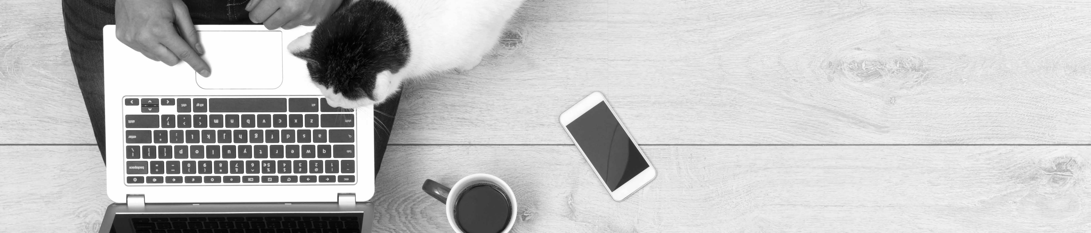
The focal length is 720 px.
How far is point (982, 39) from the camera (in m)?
1.00
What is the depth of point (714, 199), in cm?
98.8
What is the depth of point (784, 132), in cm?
99.3
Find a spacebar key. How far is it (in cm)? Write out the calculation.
Position in the image: (248, 104)
Edge pixels: (208, 104), (287, 104)
Apparent size = 287 − 208 = 79 px
Real size ≈ 9.2 cm
Distance from the camera = focal length × real size / apparent size = 720 × 9.2 / 79 = 83.8 cm
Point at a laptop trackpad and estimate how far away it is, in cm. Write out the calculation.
Position in the image: (241, 60)
Edge pixels: (204, 59), (280, 59)
Apparent size = 280 − 204 = 76 px
Real size ≈ 9.0 cm
Distance from the camera = focal length × real size / apparent size = 720 × 9.0 / 76 = 85.3 cm
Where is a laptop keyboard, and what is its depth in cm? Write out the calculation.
Position in the image: (238, 142)
Edge pixels: (124, 139), (353, 144)
Apparent size = √((353 − 124)² + (144 − 139)²) = 229 px
Real size ≈ 27.2 cm
Distance from the camera = focal length × real size / apparent size = 720 × 27.2 / 229 = 85.5 cm
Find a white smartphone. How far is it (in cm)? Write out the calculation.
Position in the image: (608, 146)
Edge pixels: (577, 102), (637, 189)
Apparent size = √((637 − 577)² + (189 − 102)²) = 106 px
Real size ≈ 14.3 cm
Distance from the camera = focal length × real size / apparent size = 720 × 14.3 / 106 = 97.1 cm
